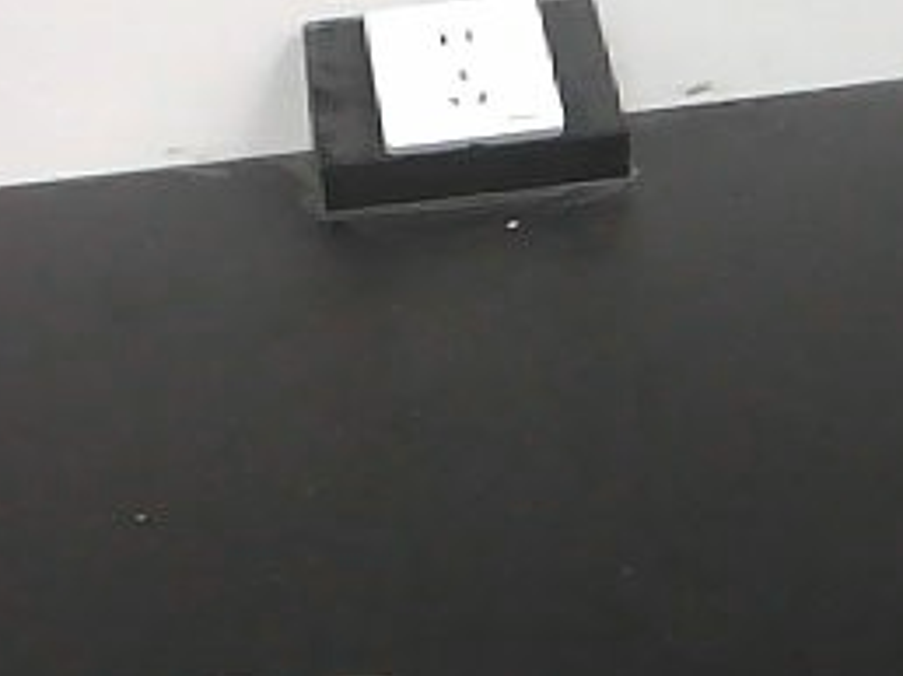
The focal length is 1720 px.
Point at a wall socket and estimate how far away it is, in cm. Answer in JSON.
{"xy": [463, 68], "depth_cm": 82.8}
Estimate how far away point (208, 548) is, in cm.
56.9
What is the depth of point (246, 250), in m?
0.784
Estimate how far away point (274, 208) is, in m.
0.829
